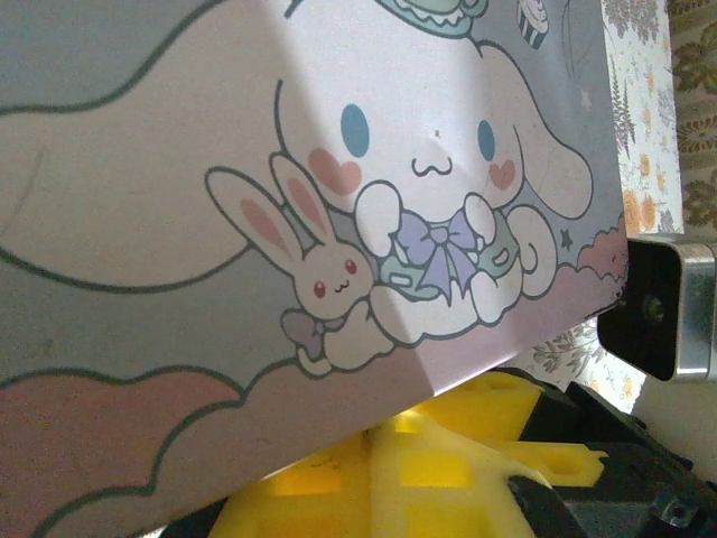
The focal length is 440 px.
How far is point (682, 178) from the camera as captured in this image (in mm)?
467

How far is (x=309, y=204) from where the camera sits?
6.5cm

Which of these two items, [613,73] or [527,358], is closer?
[527,358]

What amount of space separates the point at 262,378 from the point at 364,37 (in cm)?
5.3

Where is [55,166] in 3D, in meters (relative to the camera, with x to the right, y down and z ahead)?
(-0.033, -0.011, 0.046)

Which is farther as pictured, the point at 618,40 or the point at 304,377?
the point at 618,40

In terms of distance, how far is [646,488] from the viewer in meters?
0.102

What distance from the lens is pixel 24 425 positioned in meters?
0.045

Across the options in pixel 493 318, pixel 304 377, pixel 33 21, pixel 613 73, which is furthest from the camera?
pixel 613 73

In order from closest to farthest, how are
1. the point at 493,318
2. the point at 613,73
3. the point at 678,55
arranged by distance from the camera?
the point at 493,318, the point at 613,73, the point at 678,55

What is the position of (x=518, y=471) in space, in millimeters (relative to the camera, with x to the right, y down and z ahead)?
(23, 30, 65)

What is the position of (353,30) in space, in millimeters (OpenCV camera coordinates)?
(-1, -36, 65)

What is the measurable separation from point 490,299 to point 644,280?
73mm

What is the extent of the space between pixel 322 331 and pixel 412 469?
1.00 inches

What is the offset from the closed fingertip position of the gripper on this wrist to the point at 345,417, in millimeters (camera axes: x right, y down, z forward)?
(-4, -12, -27)

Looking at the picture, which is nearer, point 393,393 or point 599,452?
point 393,393

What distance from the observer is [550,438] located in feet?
0.492

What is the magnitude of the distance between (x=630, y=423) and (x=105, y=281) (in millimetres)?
150

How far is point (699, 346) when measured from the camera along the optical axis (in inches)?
4.60

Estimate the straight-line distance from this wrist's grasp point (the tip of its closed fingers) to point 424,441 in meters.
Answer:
0.021

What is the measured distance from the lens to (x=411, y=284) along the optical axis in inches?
3.02

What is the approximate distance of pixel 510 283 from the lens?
3.66 inches

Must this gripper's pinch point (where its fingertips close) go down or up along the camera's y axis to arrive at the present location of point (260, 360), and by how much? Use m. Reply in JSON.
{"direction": "up", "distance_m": 0.022}

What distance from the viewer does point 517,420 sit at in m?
0.148

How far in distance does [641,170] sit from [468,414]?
1.027 feet

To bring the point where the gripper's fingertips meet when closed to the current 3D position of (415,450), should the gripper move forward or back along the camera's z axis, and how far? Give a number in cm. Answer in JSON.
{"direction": "back", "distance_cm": 2.2}
